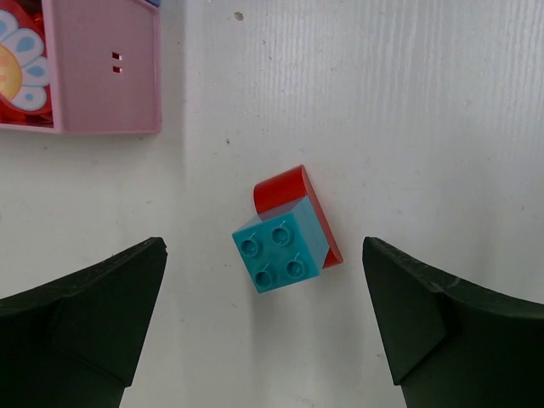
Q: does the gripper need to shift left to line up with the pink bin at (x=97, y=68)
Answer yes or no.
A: yes
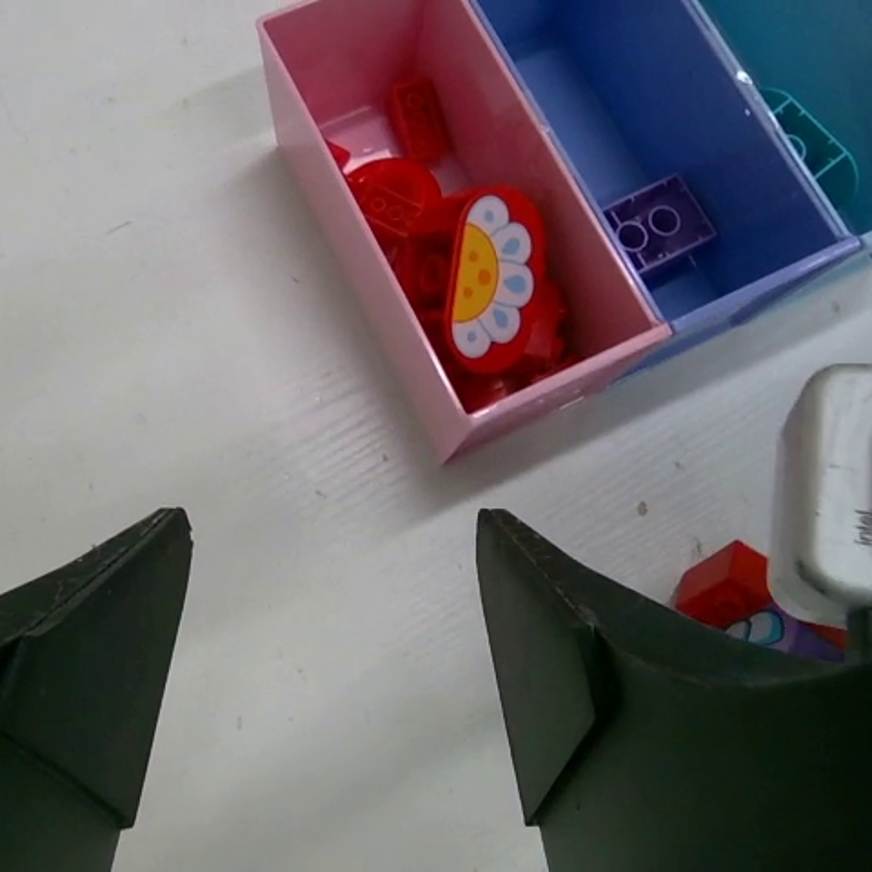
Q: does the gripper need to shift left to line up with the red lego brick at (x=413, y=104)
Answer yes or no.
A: no
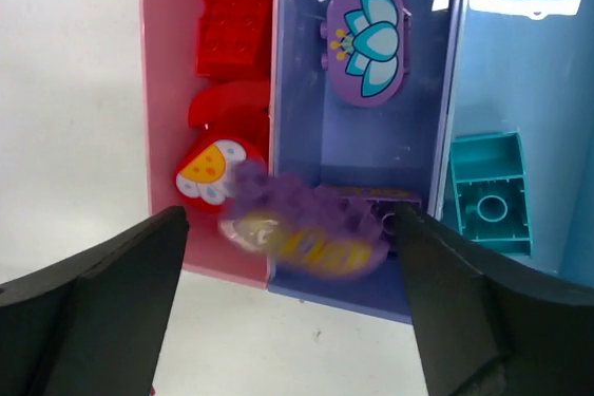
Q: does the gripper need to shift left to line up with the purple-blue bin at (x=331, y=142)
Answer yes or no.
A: no
